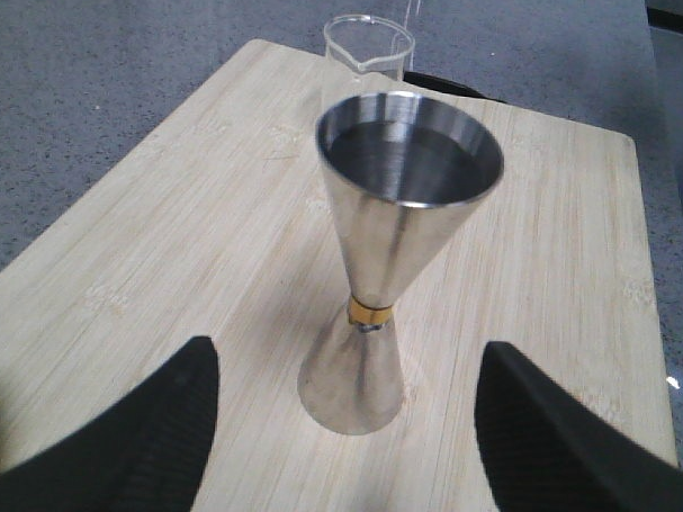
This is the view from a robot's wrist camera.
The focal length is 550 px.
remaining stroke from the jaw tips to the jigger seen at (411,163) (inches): 1.8
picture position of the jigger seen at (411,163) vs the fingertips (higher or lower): higher
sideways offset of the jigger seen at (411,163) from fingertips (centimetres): 1.7 to the right
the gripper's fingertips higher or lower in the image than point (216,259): lower
